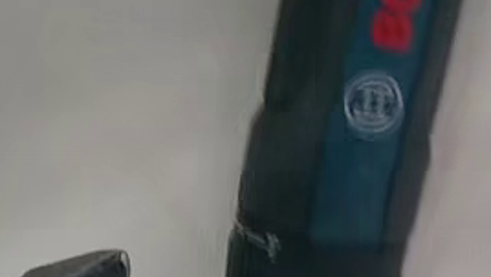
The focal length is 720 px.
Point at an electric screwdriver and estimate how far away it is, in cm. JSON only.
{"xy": [370, 109], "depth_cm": 13.4}
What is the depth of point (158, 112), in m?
0.17
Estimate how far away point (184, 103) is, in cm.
16.9
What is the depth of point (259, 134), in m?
0.15
